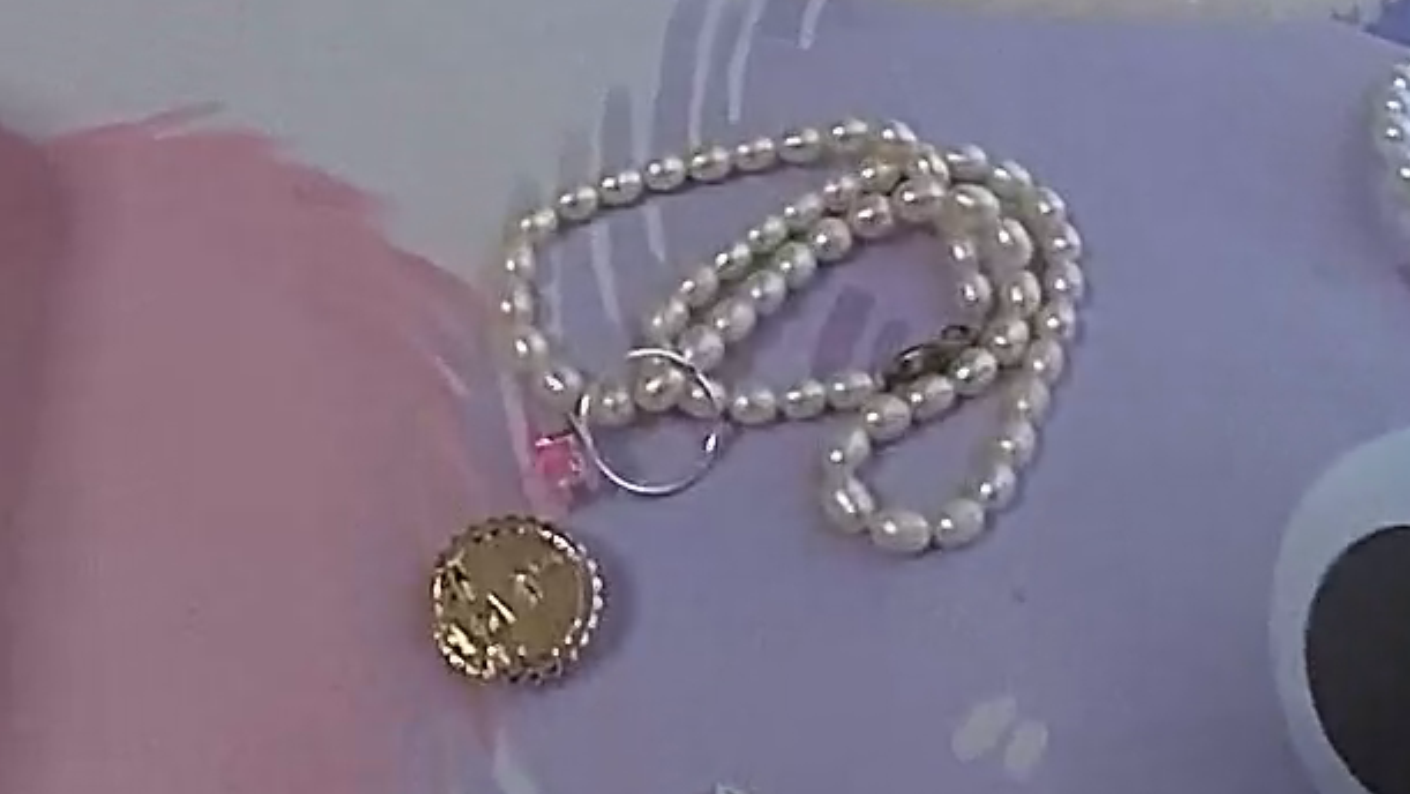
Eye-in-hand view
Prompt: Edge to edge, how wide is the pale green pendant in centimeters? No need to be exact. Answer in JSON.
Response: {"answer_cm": null}

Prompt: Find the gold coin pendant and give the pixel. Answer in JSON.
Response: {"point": [515, 605]}

